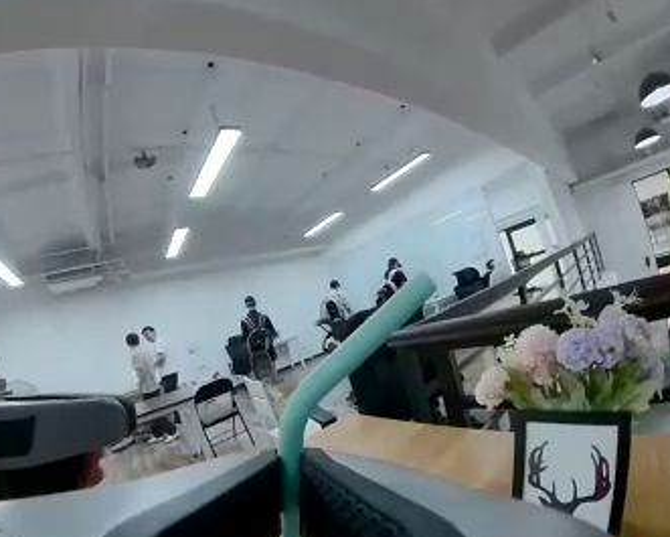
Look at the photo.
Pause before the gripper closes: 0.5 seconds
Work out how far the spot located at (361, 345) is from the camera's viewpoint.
0.09 m
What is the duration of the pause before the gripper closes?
The pause before the gripper closes lasts 0.5 seconds.
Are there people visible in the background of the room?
Yes, there are.
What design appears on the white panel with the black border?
A pair of dark antlers
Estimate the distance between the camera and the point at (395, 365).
1.10 m
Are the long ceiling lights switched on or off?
The long ceiling lights are switched on.
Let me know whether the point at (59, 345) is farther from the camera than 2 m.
yes
